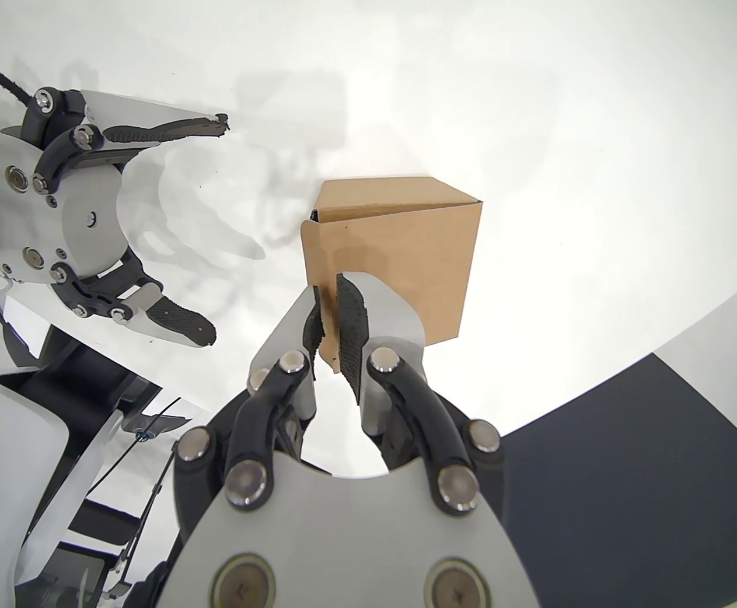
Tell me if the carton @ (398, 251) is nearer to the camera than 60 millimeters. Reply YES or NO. NO
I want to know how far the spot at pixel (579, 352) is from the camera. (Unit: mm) ~306 millimeters
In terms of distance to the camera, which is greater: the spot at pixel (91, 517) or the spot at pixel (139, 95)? The spot at pixel (91, 517)
